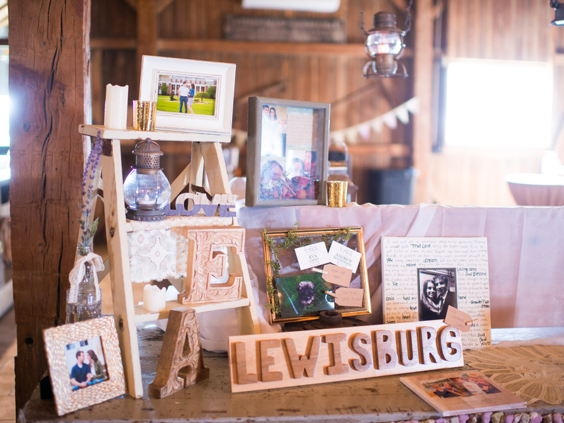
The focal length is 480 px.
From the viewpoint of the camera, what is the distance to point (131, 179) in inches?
55.0

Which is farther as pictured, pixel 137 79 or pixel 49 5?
pixel 137 79

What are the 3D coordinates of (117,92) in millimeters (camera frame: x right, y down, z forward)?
(-462, -333, 1357)

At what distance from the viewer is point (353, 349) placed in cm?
147

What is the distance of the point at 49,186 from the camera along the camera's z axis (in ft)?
5.49

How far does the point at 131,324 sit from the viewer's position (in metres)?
1.33

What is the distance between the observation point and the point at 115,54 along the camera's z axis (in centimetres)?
526

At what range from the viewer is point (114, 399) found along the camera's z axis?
1.32 metres

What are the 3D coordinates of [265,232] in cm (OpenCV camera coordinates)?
(-6, 7, 163)

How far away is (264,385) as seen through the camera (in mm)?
1378

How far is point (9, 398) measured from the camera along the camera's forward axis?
230 centimetres

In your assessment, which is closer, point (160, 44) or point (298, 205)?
point (298, 205)

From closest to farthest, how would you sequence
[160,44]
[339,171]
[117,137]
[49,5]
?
[117,137], [49,5], [339,171], [160,44]

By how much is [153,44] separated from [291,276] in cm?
429

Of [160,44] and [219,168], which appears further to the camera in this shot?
[160,44]

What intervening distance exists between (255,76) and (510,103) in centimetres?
300

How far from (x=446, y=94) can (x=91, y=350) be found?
5.16m

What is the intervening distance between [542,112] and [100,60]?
5113 mm

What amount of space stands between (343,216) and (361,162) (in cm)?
401

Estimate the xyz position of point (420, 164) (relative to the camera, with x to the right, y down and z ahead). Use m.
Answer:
(1.61, -0.55, 5.55)

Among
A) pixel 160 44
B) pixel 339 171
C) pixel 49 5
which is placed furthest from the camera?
pixel 160 44

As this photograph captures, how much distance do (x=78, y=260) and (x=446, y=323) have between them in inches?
45.0

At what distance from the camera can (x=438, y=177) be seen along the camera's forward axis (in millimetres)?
5678
